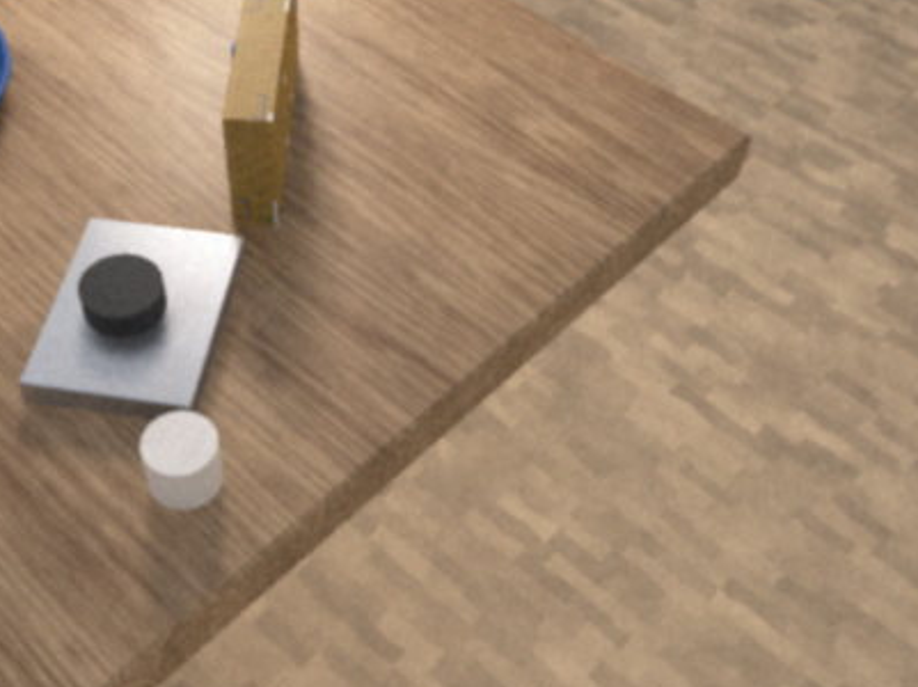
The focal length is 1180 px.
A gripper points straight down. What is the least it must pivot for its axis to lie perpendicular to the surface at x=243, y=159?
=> 90°
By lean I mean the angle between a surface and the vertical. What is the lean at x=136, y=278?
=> 90°
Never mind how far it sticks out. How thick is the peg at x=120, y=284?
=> 3.4 cm
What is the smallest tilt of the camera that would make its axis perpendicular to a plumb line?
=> 51°
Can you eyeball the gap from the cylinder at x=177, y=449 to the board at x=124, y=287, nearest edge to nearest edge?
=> 1.0 cm
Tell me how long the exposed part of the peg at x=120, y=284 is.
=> 1.3 cm
